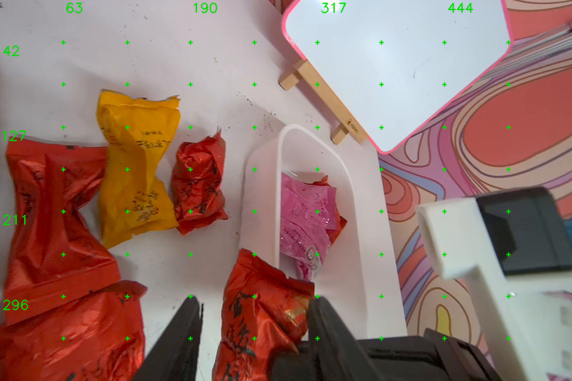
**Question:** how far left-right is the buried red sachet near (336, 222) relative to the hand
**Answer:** 10.5 cm to the right

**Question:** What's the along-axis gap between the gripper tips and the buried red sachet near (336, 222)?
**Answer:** 21.0 cm

